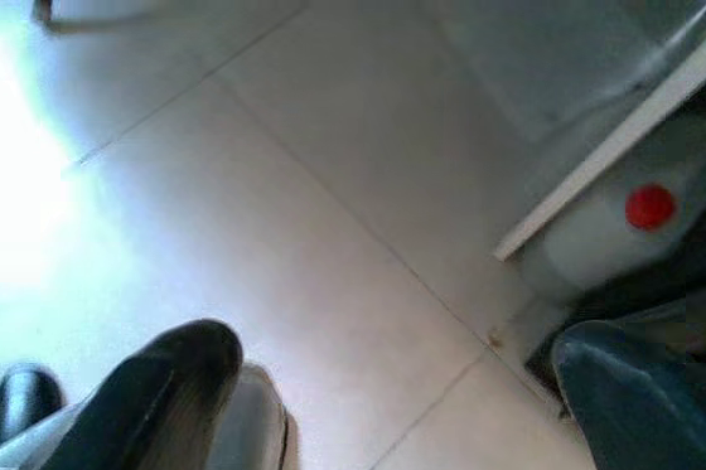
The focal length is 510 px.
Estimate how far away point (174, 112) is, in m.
0.73
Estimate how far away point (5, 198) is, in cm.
67.3
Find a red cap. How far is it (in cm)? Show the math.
Pixel: (646, 209)
Edge pixels: (636, 188), (661, 225)
Size in pixels = sqrt((661 - 636)^2 + (225 - 188)^2) = 45 px
True size: about 4.4 cm
Distance from the camera = focal length * true size / size in pixels = 510 * 4.4 / 45 = 49.9 cm
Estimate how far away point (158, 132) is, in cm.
71.8
